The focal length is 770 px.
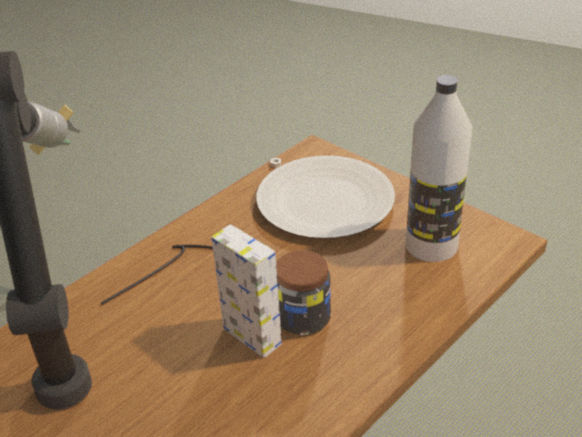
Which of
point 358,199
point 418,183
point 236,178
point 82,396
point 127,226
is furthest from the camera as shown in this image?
point 236,178

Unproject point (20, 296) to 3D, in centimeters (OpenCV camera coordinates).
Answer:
(-33.9, 9.8, 96.8)

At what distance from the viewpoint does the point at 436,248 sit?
125.8 centimetres

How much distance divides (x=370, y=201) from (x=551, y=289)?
1.06m

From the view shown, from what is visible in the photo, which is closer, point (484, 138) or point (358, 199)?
point (358, 199)

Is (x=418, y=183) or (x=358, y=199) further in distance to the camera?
(x=358, y=199)

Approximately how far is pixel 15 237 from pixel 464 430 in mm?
1288

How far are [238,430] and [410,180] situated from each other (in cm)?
47.2

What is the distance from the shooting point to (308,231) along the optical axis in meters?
1.33

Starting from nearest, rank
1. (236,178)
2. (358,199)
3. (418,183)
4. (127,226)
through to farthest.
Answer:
(418,183), (358,199), (127,226), (236,178)

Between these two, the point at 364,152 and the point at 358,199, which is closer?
the point at 358,199

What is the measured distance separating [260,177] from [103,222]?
1223 millimetres

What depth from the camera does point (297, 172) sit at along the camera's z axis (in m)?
1.48

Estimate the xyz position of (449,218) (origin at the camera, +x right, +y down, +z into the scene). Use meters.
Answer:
(0.252, 0.001, 1.224)

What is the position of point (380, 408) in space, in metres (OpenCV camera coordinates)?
(0.122, 0.258, 1.052)

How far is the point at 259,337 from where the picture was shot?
1.10m

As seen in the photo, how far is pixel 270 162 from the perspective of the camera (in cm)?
151.0

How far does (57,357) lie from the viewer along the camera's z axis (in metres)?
1.02

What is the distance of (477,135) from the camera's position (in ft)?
9.51

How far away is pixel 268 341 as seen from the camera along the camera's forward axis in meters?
1.11

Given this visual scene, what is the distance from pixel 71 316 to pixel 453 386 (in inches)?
43.65

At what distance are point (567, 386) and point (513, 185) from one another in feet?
2.87

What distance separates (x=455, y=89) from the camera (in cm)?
111.9
